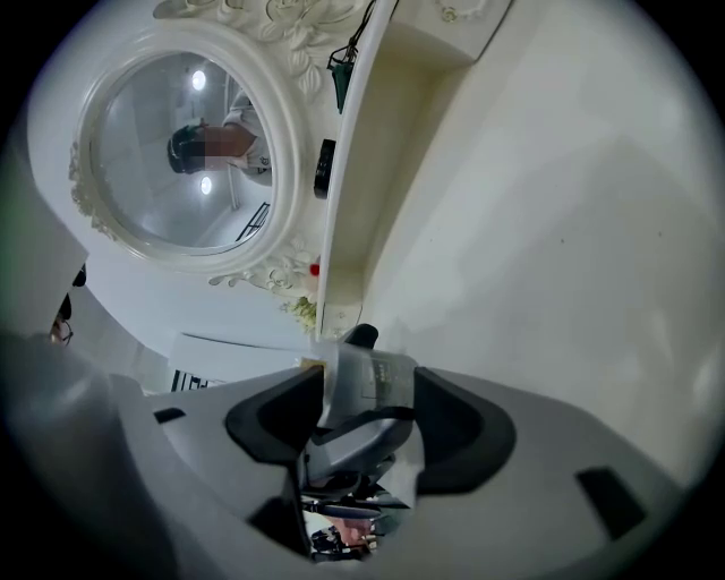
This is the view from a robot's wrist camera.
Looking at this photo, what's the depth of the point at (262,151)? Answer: About 60.7 cm
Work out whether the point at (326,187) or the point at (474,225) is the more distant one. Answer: The point at (326,187)
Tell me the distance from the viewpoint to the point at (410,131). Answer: About 18.1 cm
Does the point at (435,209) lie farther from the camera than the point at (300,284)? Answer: No
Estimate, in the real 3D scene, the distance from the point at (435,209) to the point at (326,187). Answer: About 12.3 cm
